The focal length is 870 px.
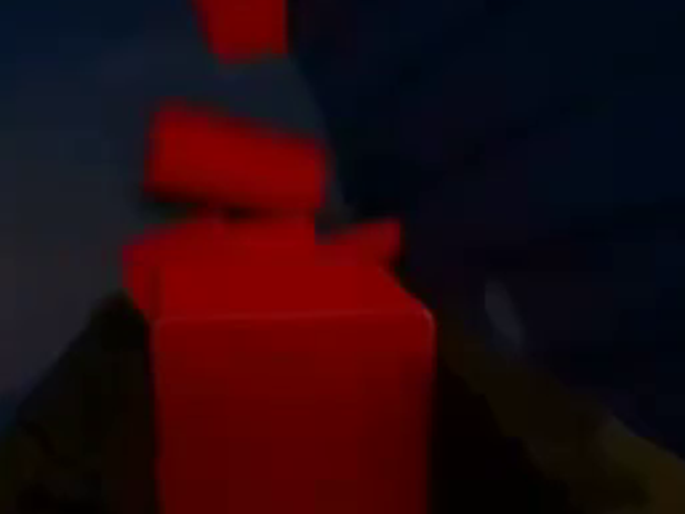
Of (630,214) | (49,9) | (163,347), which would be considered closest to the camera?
(163,347)

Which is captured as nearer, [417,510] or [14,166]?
[417,510]

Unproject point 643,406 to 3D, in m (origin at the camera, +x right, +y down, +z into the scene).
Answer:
(0.078, 0.039, 0.250)

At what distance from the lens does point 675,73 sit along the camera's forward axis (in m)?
0.223

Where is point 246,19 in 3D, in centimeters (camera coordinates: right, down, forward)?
(-3.7, -9.2, 33.0)

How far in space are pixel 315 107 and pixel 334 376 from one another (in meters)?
0.253

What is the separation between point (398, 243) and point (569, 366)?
75mm

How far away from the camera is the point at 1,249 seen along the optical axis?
0.277 meters

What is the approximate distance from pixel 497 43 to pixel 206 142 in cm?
9.9

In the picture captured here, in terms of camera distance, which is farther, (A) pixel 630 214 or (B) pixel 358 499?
(A) pixel 630 214

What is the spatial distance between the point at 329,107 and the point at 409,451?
246 mm

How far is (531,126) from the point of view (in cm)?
26.4

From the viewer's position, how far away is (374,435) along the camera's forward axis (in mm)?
98

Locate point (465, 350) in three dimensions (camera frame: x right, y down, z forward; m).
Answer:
(0.012, 0.010, 0.094)

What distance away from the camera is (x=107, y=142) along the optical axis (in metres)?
0.302

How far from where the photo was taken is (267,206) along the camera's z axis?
0.303 meters

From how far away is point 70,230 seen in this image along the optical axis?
0.289 metres

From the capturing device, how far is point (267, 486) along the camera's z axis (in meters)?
0.097

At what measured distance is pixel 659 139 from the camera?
0.231 metres

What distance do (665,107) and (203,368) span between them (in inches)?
6.73

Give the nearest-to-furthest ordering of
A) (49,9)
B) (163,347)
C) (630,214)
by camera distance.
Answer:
(163,347) → (630,214) → (49,9)

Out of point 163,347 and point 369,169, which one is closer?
point 163,347

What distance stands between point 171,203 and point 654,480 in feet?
0.828
